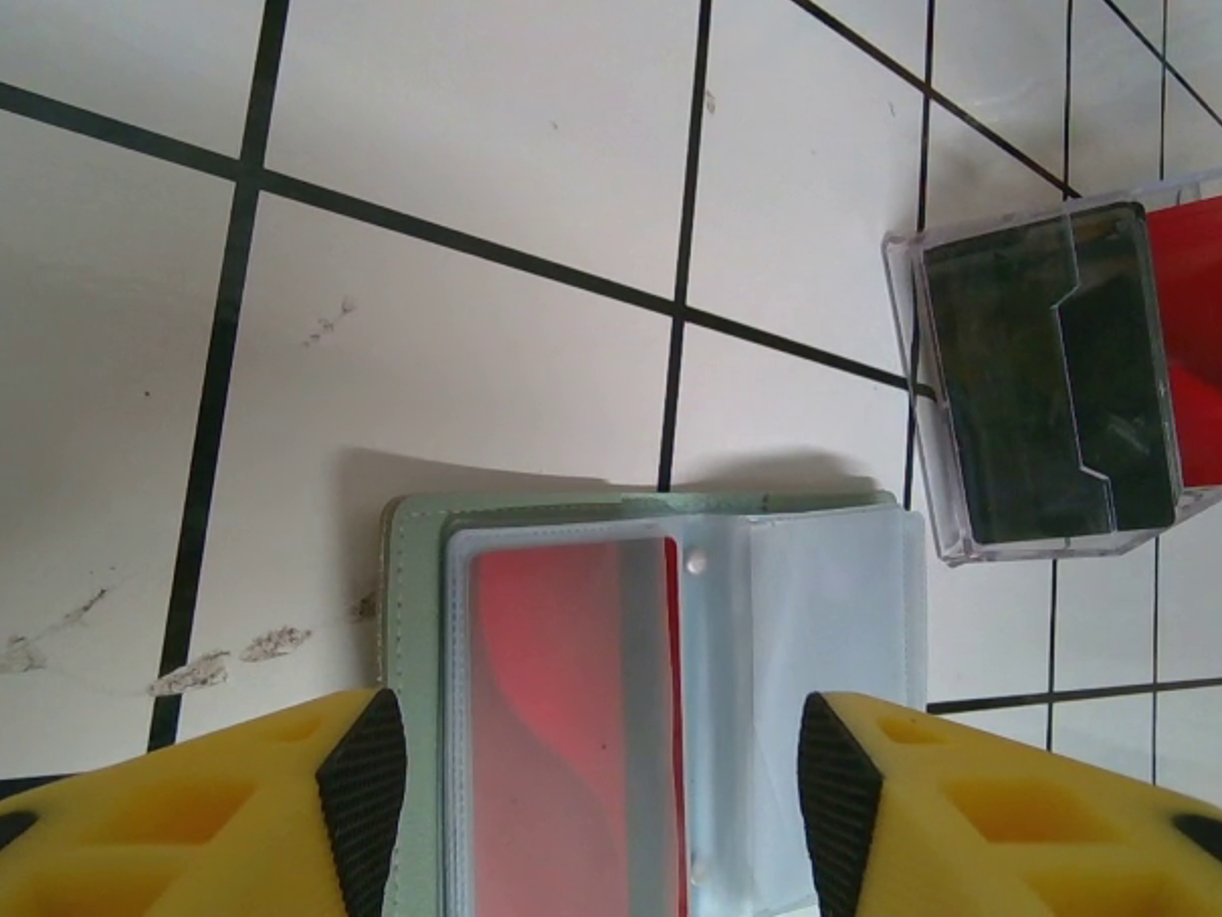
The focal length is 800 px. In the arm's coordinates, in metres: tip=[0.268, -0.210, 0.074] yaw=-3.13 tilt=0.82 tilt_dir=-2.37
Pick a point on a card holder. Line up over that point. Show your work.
Card holder: at (637, 663)
Where the gripper would land: (377, 643)
Error right in the image: about 0.056 m
Error up in the image: about -0.010 m
Image right, in the arm's axes = (cos(yaw), sin(yaw)) = (cos(-3.13), sin(-3.13)) = (-1.000, -0.012)
Image up, in the arm's axes = (-sin(yaw), cos(yaw)) = (0.012, -1.000)
Move = error right * image right + error up * image up = 0.056 * (-1.000, -0.012) + (-0.010) * (0.012, -1.000) = (-0.056, 0.009) m
Target = tip + move = (0.268, -0.210) + (-0.056, 0.009) = (0.212, -0.201) m
Distance to move = sqrt((-0.056)^2 + 0.009^2) = 0.057 m
Lined up before the move (within 0.02 m)? 0.057 >= 0.02, so no
